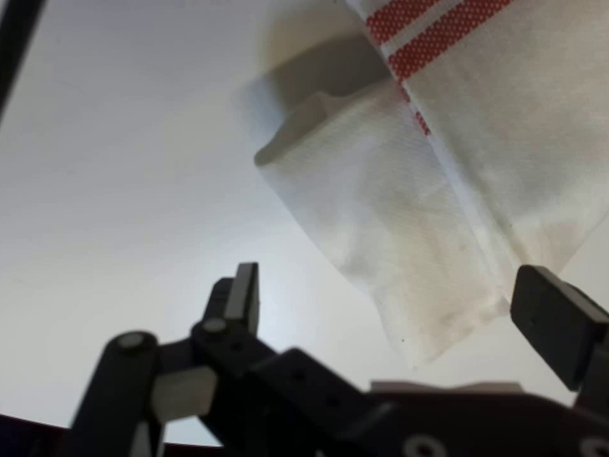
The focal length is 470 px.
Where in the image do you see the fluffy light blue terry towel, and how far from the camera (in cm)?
Not visible
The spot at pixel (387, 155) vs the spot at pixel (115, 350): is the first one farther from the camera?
Yes
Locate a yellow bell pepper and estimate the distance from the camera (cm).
Not in this picture
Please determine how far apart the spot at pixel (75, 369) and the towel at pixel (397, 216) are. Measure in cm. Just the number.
23.8
